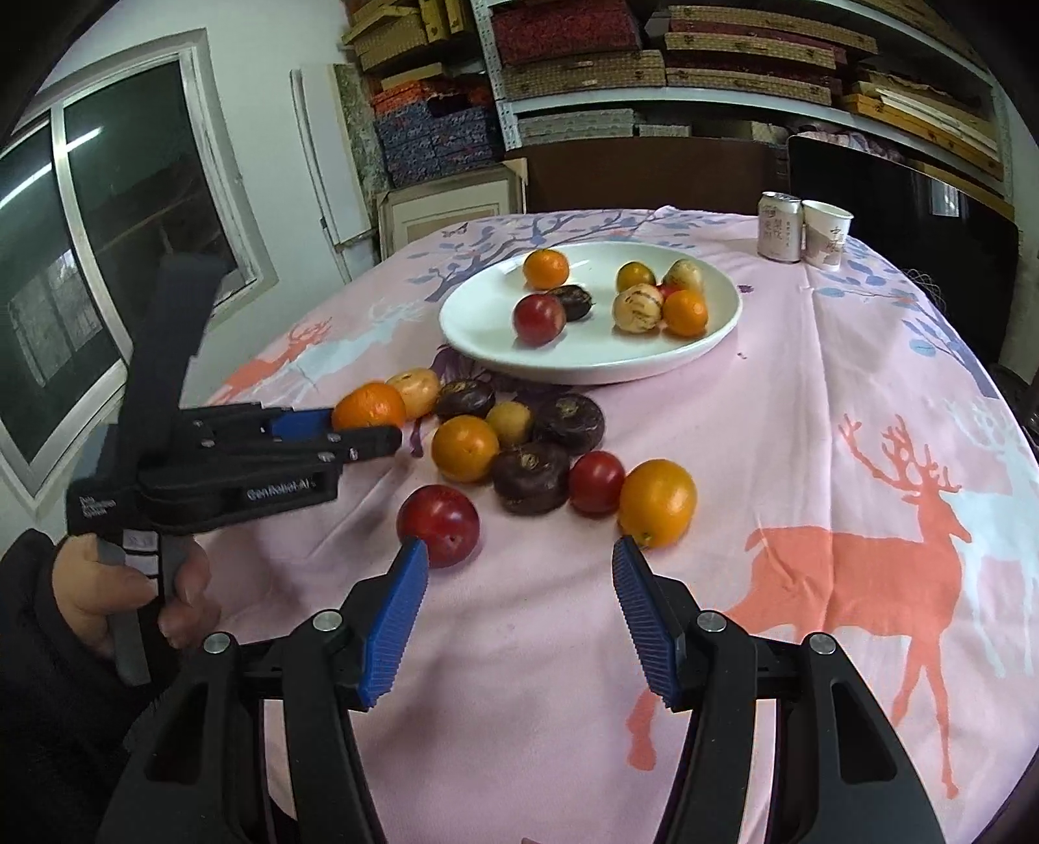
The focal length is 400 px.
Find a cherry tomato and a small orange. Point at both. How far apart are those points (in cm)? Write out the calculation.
Cherry tomato: at (434, 514), depth: about 17.3 cm
Small orange: at (373, 402), depth: about 21.6 cm
Offset in the image plane: about 7.1 cm
Depth offset = 21.6 - 17.3 = 4.3 cm
Straight-line distance = sqrt(offset in the image plane^2 + depth offset^2) = sqrt(7.1^2 + 4.3^2) = 8.3 cm
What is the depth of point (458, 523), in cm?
17.5
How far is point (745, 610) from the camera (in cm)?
13.8
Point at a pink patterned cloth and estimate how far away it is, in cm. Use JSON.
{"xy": [517, 722], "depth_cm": 12.2}
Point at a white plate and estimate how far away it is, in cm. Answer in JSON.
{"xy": [589, 352], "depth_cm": 29.4}
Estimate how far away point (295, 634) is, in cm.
6.8
